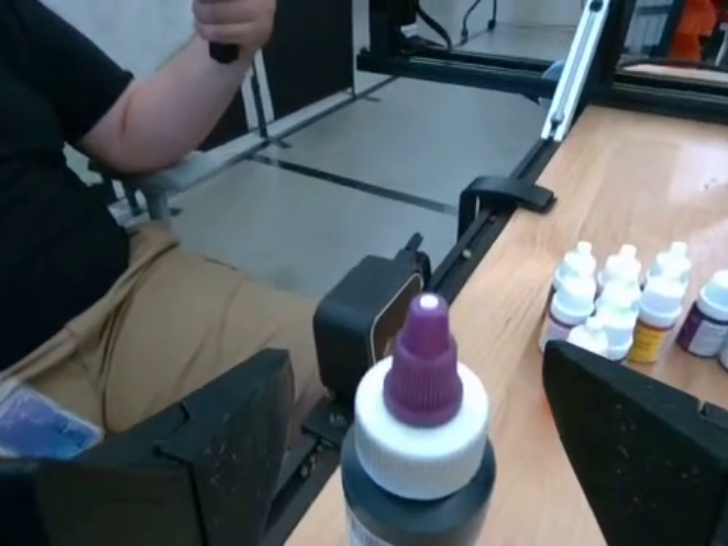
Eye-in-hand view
Need depth of point (290, 481) from the camera.
Answer: 18.8 centimeters or so.
Which is the more faraway one, point (199, 463) or point (12, 343)?
Answer: That would be point (12, 343).
Find out if point (214, 197) is farther than 300 centimeters from the camera
Answer: no
Check whether point (548, 311) lies at a greater depth than point (345, 281).
Answer: yes
In this photo, does point (593, 323) lie less than 26 centimeters from the point the shot was taken from?
Answer: yes
What is the true 3D distance from point (214, 197) to point (290, 481)?
Answer: My estimate is 200.1 centimeters.
